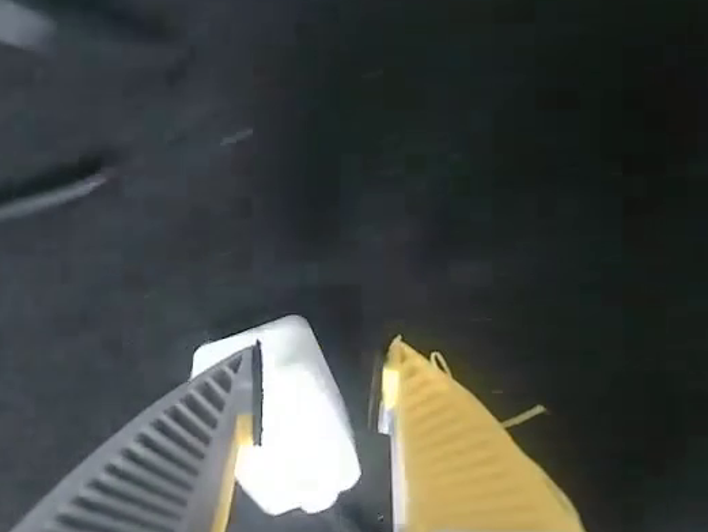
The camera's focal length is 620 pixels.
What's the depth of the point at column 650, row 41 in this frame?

Its depth is about 12.1 cm.

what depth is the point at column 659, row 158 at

About 13.6 cm from the camera.

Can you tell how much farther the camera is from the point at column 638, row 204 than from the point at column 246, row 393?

3.0 cm, approximately.

